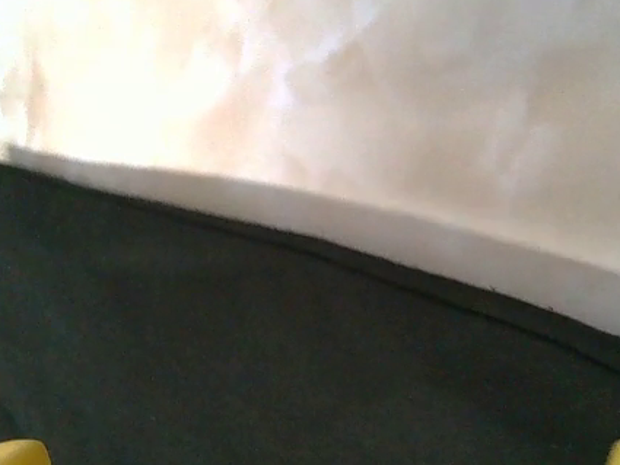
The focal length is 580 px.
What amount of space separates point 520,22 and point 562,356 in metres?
0.06

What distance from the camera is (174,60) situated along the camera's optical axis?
17.6cm

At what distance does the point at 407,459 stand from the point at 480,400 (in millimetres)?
22

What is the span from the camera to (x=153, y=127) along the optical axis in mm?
183

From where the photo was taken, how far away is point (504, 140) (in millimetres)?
108

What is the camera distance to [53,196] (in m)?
0.21

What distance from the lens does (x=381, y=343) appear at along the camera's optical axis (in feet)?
0.41

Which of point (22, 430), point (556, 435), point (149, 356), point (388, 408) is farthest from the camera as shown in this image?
point (22, 430)

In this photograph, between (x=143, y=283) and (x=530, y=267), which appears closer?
(x=530, y=267)

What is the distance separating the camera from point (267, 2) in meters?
0.15

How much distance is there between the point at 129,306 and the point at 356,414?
8.9cm

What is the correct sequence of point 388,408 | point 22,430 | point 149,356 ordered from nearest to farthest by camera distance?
point 388,408 < point 149,356 < point 22,430

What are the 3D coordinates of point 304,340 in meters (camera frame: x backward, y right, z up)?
(-0.138, -0.001, -0.026)

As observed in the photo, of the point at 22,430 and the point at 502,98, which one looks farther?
the point at 22,430

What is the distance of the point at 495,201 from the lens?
0.11 metres

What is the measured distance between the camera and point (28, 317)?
227 millimetres

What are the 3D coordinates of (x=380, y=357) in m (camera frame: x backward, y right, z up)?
(-0.124, 0.015, -0.027)

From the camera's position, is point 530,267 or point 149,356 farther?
point 149,356

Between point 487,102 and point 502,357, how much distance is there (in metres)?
0.05

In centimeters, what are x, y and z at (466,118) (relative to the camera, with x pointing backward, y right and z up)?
(-11.3, 3.1, 2.2)

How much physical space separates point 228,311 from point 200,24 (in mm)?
83

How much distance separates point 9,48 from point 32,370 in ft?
0.45

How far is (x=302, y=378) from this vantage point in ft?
0.45
